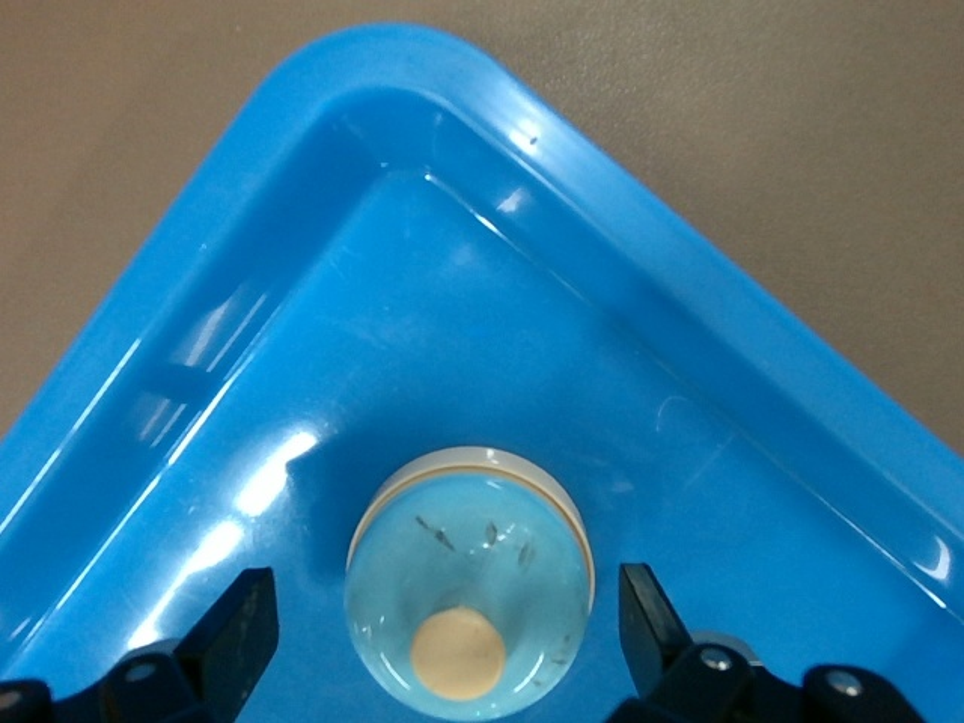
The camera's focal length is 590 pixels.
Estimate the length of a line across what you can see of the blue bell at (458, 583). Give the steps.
Real span ≈ 6.0 cm
Edges: (345, 583), (595, 583)
Span in the image = 595 - 345 = 250 px
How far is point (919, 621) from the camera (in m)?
0.161
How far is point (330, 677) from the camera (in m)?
0.168
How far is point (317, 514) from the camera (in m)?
0.162
